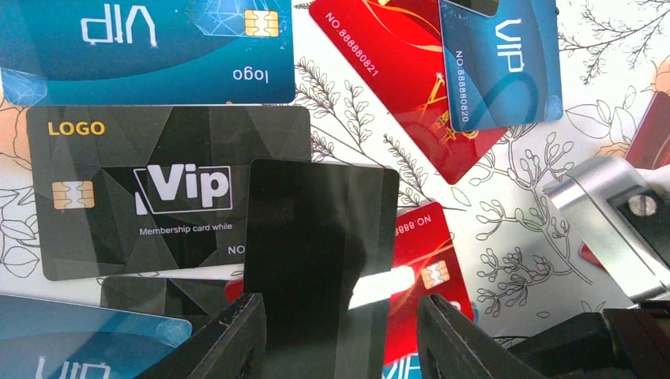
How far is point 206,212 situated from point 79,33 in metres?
0.066

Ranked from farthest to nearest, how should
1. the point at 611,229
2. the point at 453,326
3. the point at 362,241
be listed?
the point at 362,241, the point at 611,229, the point at 453,326

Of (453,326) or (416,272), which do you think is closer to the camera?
(453,326)

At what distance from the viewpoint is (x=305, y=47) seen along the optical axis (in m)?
0.118

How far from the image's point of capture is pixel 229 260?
0.118m

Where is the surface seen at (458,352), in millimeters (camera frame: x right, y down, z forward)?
(23, 31, 64)

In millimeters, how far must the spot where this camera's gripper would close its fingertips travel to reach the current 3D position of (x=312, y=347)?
42

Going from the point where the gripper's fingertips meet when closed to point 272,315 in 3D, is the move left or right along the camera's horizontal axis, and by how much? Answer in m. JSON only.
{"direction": "left", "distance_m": 0.025}

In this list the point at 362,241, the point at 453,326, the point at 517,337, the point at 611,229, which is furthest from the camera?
the point at 517,337

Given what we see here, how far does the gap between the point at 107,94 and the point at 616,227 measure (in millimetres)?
158

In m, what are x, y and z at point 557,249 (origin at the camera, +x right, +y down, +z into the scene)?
(0.098, 0.027, 0.150)

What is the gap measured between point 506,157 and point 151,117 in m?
0.134

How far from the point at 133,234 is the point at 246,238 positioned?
0.036 meters

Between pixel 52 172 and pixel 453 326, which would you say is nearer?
pixel 453 326

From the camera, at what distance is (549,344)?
0.436 ft

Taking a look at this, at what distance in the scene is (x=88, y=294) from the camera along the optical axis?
109 mm

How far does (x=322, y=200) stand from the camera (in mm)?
124

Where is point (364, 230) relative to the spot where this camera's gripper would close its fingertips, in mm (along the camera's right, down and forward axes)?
(9, -19, 33)

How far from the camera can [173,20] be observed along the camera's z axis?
108 millimetres

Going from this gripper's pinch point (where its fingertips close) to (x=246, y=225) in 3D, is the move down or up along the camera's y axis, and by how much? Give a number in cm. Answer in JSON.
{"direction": "up", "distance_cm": 2.2}

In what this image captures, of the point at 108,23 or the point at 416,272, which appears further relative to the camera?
the point at 416,272

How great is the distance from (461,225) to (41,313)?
5.84 inches

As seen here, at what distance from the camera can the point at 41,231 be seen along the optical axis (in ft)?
0.342

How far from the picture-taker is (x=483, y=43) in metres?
0.133

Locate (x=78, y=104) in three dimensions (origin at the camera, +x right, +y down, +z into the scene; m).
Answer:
(-0.079, -0.026, 0.104)

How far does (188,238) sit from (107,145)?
3.8cm

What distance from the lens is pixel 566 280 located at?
15.3 cm
